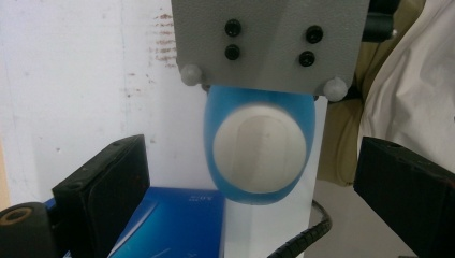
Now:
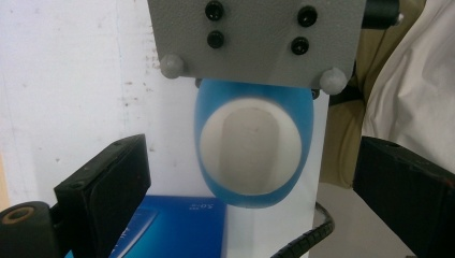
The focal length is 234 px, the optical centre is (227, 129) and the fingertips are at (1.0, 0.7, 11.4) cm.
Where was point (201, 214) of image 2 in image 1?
[200, 206]
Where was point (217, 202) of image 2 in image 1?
[217, 195]
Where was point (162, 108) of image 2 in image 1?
[164, 99]
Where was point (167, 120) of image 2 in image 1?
[169, 112]
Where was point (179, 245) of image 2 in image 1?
[179, 235]
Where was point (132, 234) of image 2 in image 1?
[131, 224]
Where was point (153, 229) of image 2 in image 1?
[153, 220]
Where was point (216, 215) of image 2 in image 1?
[215, 209]
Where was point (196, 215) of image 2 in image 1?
[195, 207]
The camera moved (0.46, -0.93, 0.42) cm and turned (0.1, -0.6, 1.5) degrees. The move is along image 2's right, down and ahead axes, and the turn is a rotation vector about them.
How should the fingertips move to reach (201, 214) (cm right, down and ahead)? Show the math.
Same point in image 1: (200, 206)
Lens distortion: small
With the camera's turn undone = (200, 206) rotated by (-0.1, 0.6, -1.5) degrees = (204, 207)
Disparity in y = 207 - 214 = -7 px, too small to triangulate
Depth ~ 32.4 cm
Right of the camera = (x - centre x) * depth / focal length = (201 - 227) * 32.4 / 234 = -3.6 cm
Down from the camera = (y - centre y) * depth / focal length = (214 - 129) * 32.4 / 234 = 11.8 cm
Offset = (right, down, depth) - fingertips = (-3.6, 11.8, 32.4) - (1.0, 0.7, 11.4) = (-4.6, 11.1, 21.0) cm
If I closed now, would that point be between the fingertips? no
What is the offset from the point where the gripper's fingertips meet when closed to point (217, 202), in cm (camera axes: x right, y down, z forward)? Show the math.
Same point in image 1: (217, 195)
Lens distortion: small
With the camera's turn undone = (217, 195) rotated by (-0.1, 0.6, -1.5) degrees = (221, 196)
Disparity in y = 196 - 202 = -6 px, too small to triangulate
Depth ~ 35.4 cm
Right of the camera = (x - centre x) * depth / focal length = (217 - 227) * 35.4 / 234 = -1.5 cm
Down from the camera = (y - centre y) * depth / focal length = (202 - 129) * 35.4 / 234 = 11.0 cm
Offset = (right, down, depth) - fingertips = (-1.5, 11.0, 35.4) - (1.0, 0.7, 11.4) = (-2.5, 10.3, 24.0) cm
If I closed now, would that point be between the fingertips? no
